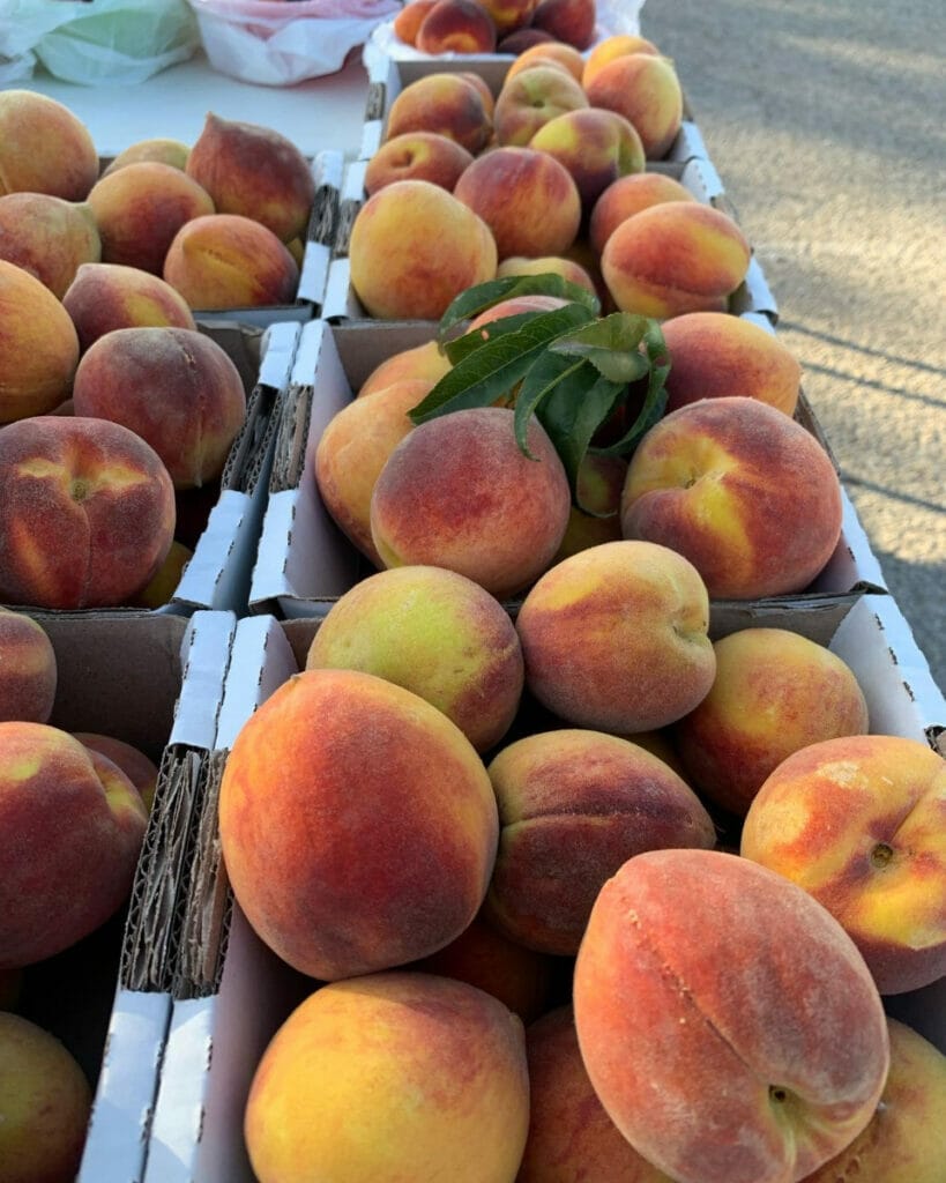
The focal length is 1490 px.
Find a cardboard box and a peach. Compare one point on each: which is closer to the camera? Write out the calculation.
Cardboard box: at (334, 562), depth ≈ 56.3 cm
Peach: at (359, 838), depth ≈ 36.7 cm
Depths: 36.7 < 56.3
Closer: peach
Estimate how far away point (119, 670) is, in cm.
50.5
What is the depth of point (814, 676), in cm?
45.0
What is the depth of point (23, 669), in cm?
45.3
